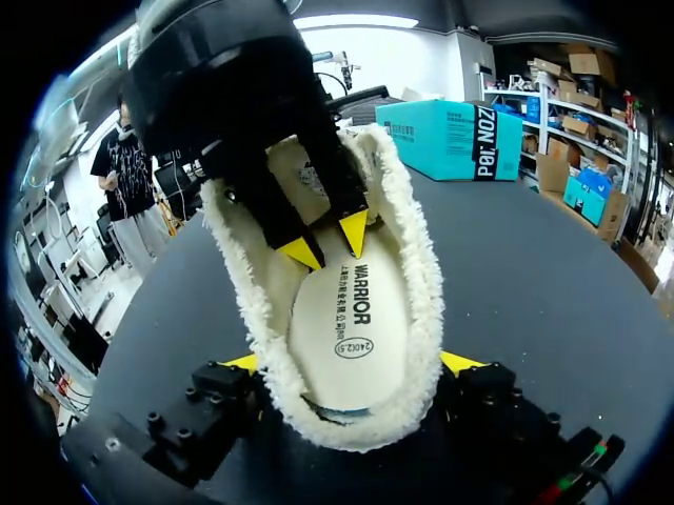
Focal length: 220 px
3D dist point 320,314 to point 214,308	11 centimetres.
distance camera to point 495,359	10 centimetres.
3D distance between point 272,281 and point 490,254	18 centimetres.
